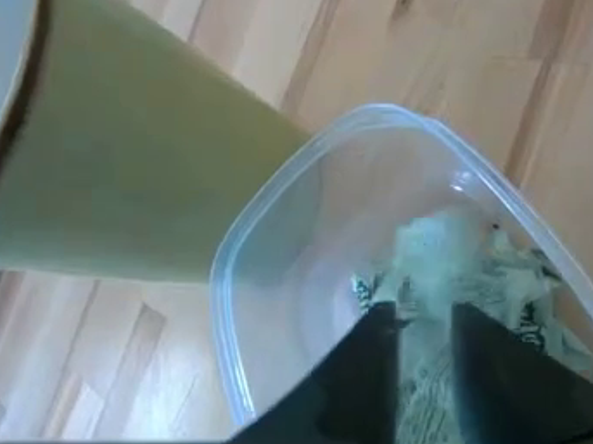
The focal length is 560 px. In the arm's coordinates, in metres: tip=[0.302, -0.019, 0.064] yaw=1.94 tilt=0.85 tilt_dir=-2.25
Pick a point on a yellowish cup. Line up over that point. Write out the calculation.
Yellowish cup: at (57, 156)
Spot straight below the gripper: (521, 364)
Offset right in the picture ~ -0.081 m
Offset up in the picture ~ 0.045 m
Picture right, in the arm's axes = (cos(yaw), sin(yaw)) = (cos(1.94), sin(1.94)) = (-0.361, 0.933)
Picture up, in the arm's axes = (-sin(yaw), cos(yaw)) = (-0.933, -0.361)
Move = offset right * picture right + offset up * picture up = -0.081 * (-0.361, 0.933) + 0.045 * (-0.933, -0.361) = (-0.013, -0.092) m
Target = tip + move = (0.302, -0.019) + (-0.013, -0.092) = (0.289, -0.111) m
Distance to move = sqrt((-0.013)**2 + (-0.092)**2) = 0.093 m
Lined up before moving (within 0.02 m)? 0.093 >= 0.02, so no
